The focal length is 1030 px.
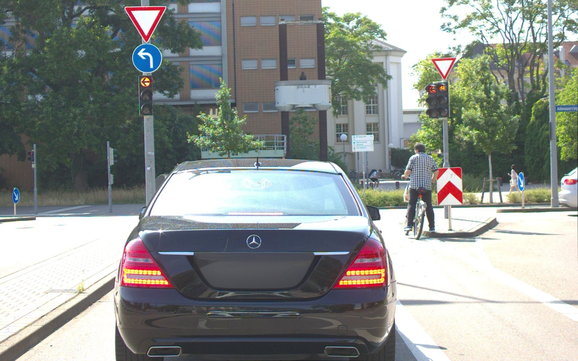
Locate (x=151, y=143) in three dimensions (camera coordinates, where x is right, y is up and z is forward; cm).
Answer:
(-793, 198, 6040)

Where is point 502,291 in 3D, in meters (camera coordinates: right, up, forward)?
(2.56, -1.35, 12.24)

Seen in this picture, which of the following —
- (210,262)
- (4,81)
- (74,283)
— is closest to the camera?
(210,262)

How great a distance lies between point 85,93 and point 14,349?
53.6 metres

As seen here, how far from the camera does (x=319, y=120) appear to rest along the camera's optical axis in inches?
2945

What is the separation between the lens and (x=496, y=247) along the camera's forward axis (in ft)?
59.3

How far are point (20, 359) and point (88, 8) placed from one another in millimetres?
67775

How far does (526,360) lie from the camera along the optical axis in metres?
7.91

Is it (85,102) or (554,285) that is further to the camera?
(85,102)

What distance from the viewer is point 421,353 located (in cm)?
825

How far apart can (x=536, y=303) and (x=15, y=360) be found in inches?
234

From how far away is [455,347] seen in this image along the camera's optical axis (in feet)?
27.9

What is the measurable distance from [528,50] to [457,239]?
57.6m

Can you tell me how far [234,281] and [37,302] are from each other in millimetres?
4716

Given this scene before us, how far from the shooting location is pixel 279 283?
602cm

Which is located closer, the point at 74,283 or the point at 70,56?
the point at 74,283

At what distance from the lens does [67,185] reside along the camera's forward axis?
231 feet

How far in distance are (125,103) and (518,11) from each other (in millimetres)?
33844

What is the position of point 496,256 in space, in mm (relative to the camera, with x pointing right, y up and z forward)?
(3326, -1256, 16407)

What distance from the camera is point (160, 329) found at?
598cm

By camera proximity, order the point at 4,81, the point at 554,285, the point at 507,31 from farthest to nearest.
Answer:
the point at 507,31 → the point at 4,81 → the point at 554,285

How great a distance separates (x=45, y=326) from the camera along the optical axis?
8.82m

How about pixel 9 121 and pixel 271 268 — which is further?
pixel 9 121
